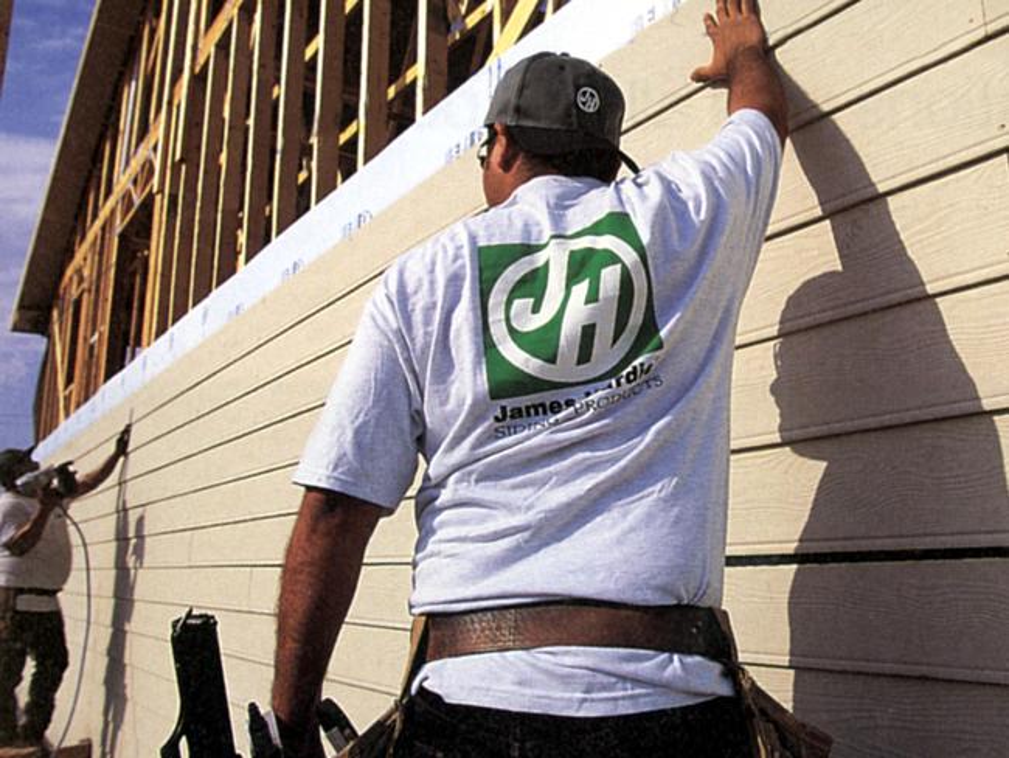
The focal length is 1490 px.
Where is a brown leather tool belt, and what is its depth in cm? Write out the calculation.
Location: (581, 628)
Edges: (429, 631), (730, 631)
Apparent span = 730 - 429 = 301 px
Physical span: about 38.0 cm
Depth = focal length * physical span / apparent span = 1490 * 38.0 / 301 = 188.1 cm
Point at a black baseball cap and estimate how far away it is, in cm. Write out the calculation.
Location: (559, 106)
Edges: (495, 89), (623, 121)
Apparent span = sqrt((623 - 495)^2 + (121 - 89)^2) = 132 px
Physical span: about 19.4 cm
Depth = focal length * physical span / apparent span = 1490 * 19.4 / 132 = 219.0 cm
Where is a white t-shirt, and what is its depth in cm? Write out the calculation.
Location: (561, 413)
Edges: (481, 702), (733, 115)
Apparent span = sqrt((733 - 481)^2 + (702 - 115)^2) = 639 px
Physical span: about 84.5 cm
Depth = focal length * physical span / apparent span = 1490 * 84.5 / 639 = 197.0 cm
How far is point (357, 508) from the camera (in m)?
1.994
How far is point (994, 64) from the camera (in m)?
2.124
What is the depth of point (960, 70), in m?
2.169
